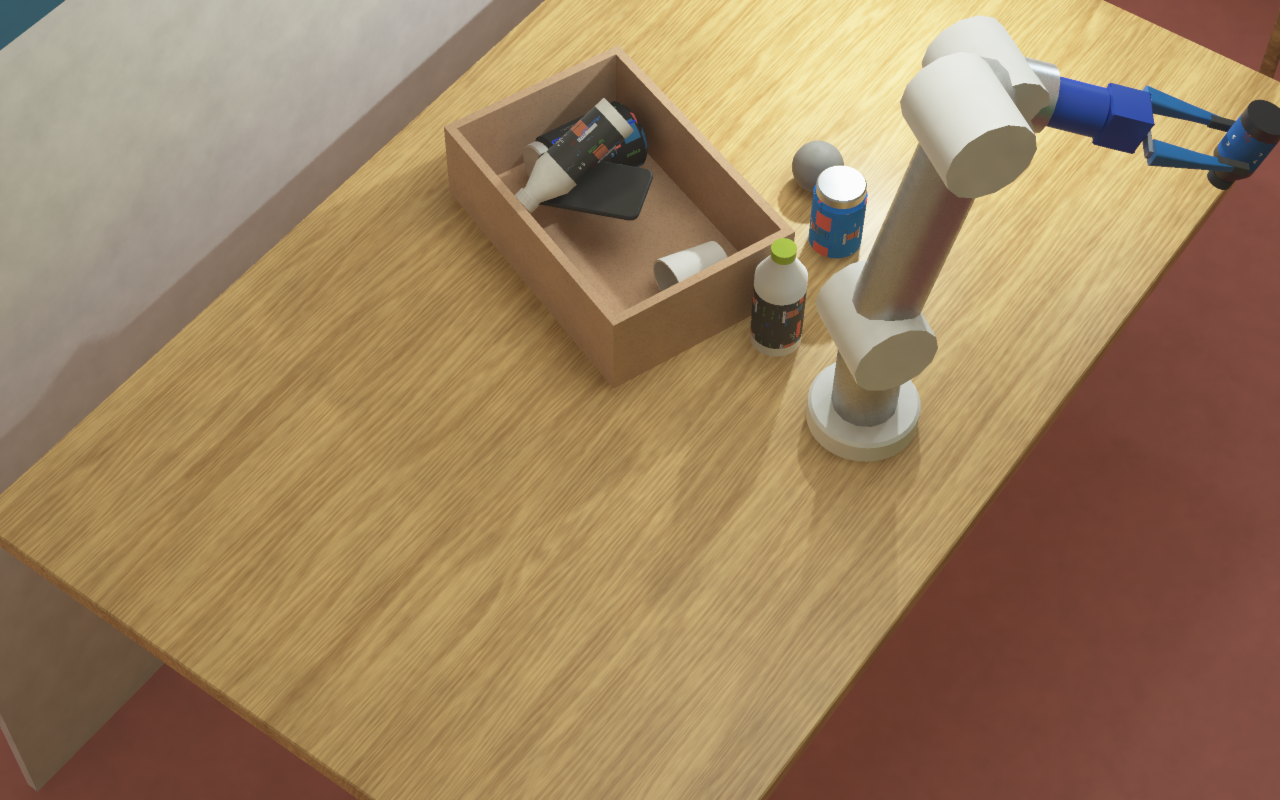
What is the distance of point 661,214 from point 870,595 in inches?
23.96

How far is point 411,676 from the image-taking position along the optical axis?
7.618 ft

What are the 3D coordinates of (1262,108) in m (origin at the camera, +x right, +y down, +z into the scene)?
(0.684, -0.320, 2.352)

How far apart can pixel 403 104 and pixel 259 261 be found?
0.48m

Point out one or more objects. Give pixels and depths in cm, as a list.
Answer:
- ball (814, 162): 270.1 cm

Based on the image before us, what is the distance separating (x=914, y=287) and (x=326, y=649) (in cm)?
75.0

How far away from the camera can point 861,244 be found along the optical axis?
2.70m

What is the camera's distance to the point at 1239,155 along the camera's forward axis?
2.37 meters

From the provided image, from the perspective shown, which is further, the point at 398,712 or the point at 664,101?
the point at 664,101

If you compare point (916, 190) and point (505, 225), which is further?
point (505, 225)

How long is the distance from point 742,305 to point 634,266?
158 millimetres

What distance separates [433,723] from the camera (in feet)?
7.51

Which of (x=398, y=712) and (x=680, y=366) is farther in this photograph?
(x=680, y=366)

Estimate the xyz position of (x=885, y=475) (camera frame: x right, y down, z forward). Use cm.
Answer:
(28.5, 8.8, 248.7)

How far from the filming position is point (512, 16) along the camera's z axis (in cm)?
320.5

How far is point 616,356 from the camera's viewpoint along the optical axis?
2513mm

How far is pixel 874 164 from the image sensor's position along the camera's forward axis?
2782mm

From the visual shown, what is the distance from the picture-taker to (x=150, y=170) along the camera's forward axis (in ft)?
8.66
